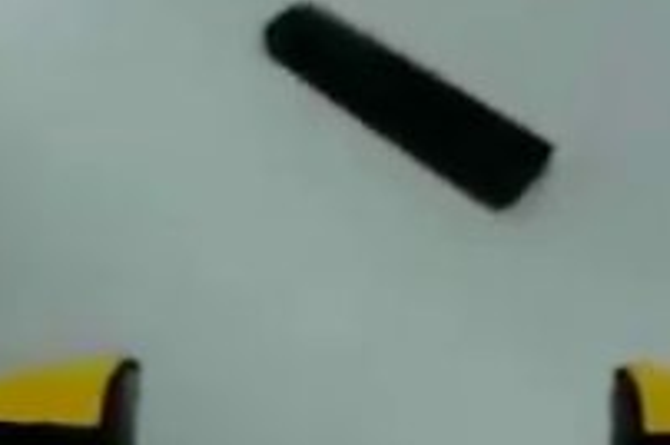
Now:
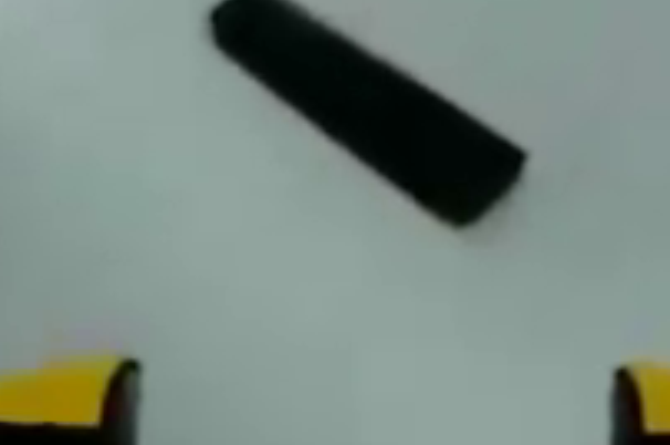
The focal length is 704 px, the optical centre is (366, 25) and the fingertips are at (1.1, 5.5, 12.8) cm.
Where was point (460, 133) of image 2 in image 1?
[491, 127]
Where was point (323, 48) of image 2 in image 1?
[363, 54]
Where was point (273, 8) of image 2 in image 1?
[319, 22]
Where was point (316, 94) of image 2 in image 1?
[362, 97]
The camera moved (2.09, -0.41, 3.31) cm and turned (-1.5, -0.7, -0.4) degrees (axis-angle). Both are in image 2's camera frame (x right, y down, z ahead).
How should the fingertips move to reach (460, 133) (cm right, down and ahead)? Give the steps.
In image 1: (491, 127)
Lens distortion: small
Without the rotation = (491, 127) rotated by (1.5, 0.7, 0.4) degrees = (499, 109)
Disparity in x = 499 - 460 = 39 px
Pixels from centre = 499 - 366 = 133 px
Depth = (focal length * move right - pixels from centre * move ahead) / disparity = (704 * 2.09 - 133 * 3.31) / 39 = (1471.36 - 440.23) / 39 = 1031.13 / 39 = 26.4 cm
Right of the camera = (x - centre x) * depth / focal length = (460 - 366) * 26.4 / 704 = 3.5 cm
Down from the camera = (y - centre y) * depth / focal length = (133 - 25) * 26.4 / 704 = 4.0 cm
Offset = (right, down, depth) - fingertips = (3.5, 4.0, 26.4) - (1.1, 5.5, 12.8) = (2.4, -1.5, 13.6) cm
Between the fingers? no
